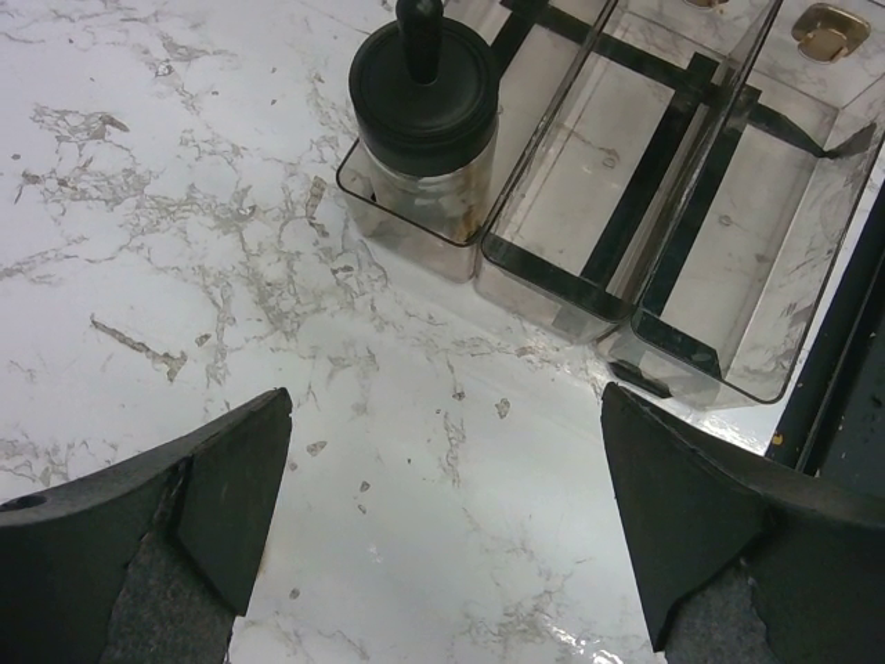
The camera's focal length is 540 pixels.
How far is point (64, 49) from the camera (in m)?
0.345
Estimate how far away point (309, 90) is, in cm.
34.2
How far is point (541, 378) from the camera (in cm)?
30.6
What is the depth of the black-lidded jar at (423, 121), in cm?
21.8
